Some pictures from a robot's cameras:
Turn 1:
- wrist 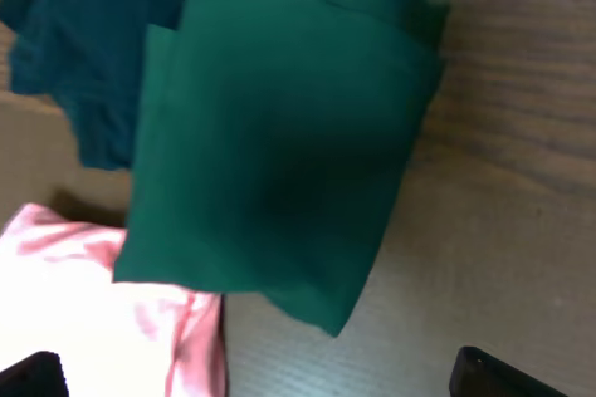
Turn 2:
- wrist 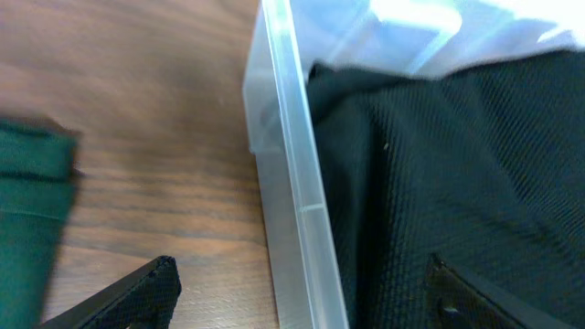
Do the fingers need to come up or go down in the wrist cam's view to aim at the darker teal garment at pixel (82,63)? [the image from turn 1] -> up
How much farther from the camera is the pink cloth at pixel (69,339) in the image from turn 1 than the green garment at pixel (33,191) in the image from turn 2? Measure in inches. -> 3
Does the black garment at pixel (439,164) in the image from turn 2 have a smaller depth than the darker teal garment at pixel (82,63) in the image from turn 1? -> yes
